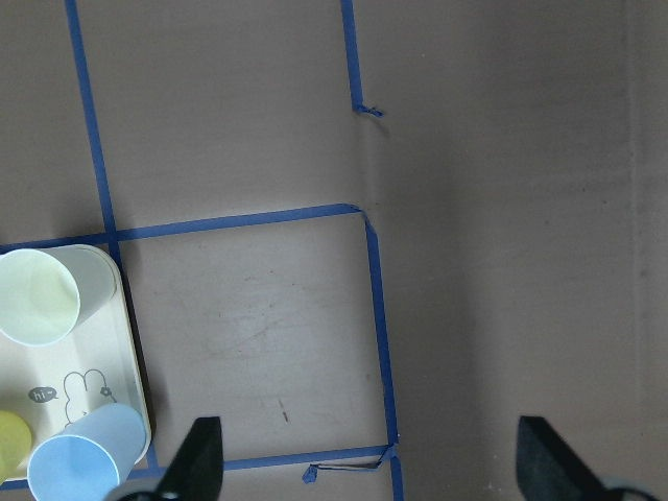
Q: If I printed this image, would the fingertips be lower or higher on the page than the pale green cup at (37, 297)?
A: lower
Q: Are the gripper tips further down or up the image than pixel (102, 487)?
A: up
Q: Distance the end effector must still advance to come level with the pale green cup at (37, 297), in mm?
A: 293 millimetres
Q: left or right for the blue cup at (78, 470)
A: left
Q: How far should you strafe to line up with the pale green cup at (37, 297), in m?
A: 0.297 metres left
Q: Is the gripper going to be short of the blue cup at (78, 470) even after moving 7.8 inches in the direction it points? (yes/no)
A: yes
